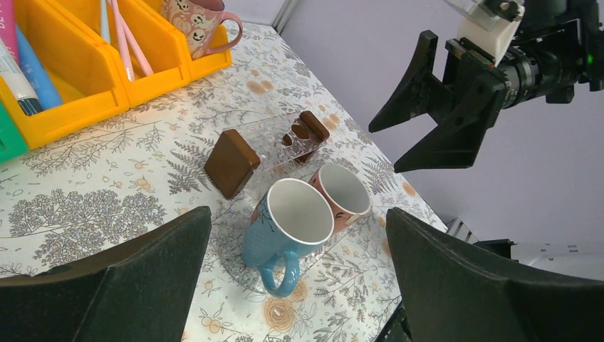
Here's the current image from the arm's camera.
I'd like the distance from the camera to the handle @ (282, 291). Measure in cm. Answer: 28.8 cm.
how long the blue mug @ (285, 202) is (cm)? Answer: 11.1 cm.
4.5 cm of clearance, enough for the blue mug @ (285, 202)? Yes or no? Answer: No.
